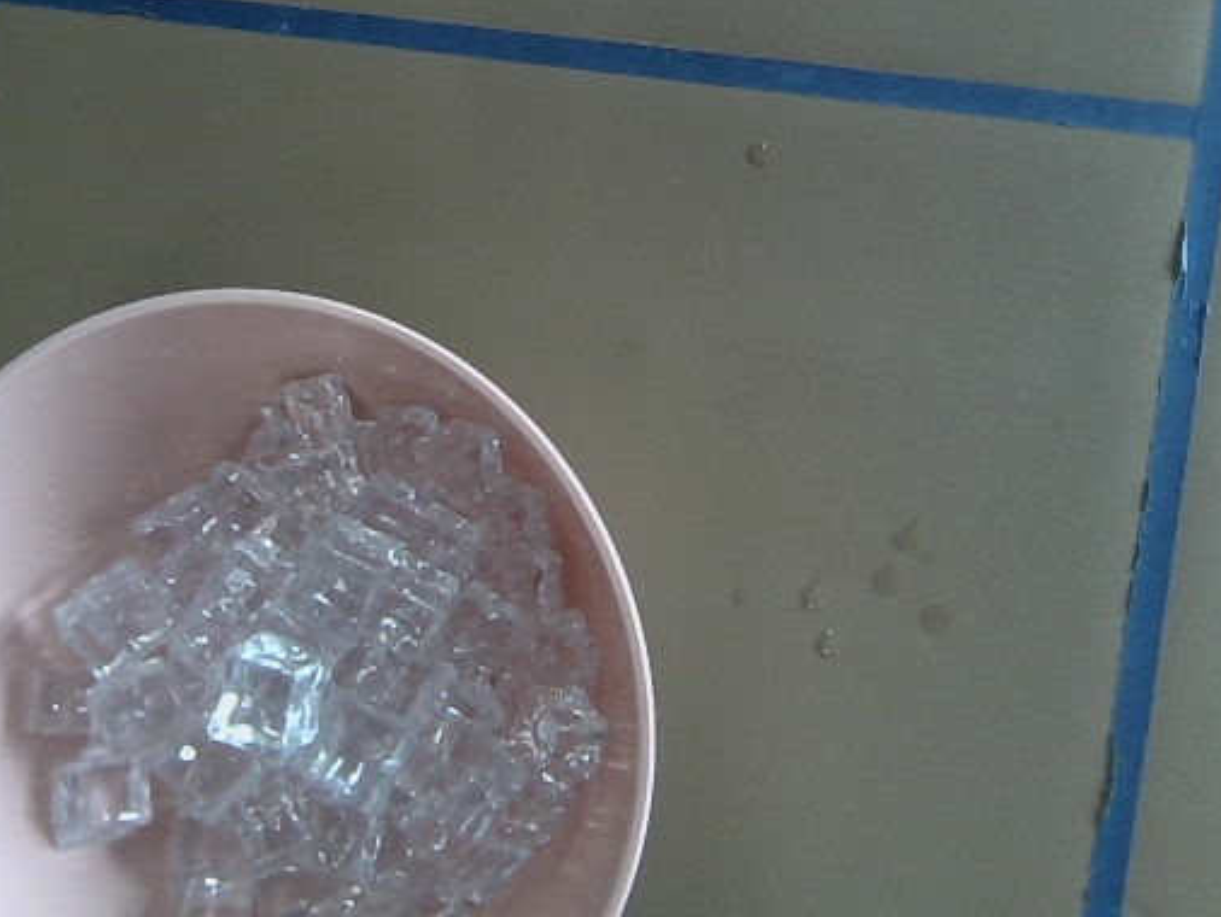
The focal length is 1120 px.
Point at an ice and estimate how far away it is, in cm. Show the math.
Location: (102, 802)
Opposite edges: (52, 802), (148, 791)
Size in the image = sqrt((148 - 52)^2 + (802 - 791)^2) = 97 px
True size: about 2.7 cm
Depth = focal length * true size / size in the image = 1120 * 2.7 / 97 = 31.2 cm
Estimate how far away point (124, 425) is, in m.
0.315
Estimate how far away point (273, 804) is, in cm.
31.3
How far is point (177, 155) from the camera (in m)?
0.374
